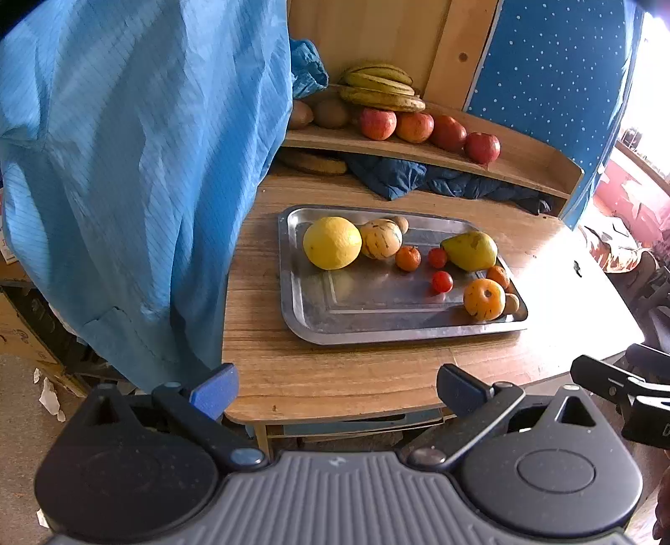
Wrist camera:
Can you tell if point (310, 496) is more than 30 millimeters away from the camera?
Yes.
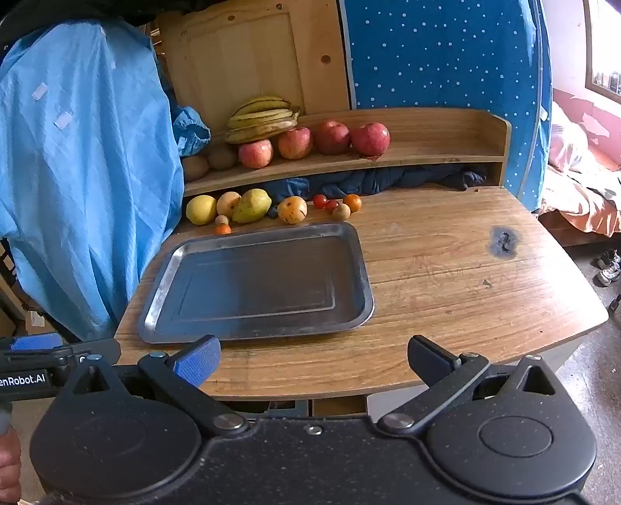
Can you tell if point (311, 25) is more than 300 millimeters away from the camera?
Yes.
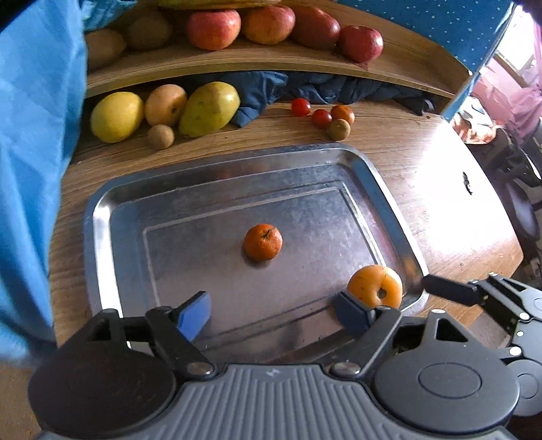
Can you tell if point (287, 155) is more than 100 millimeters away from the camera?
Yes.
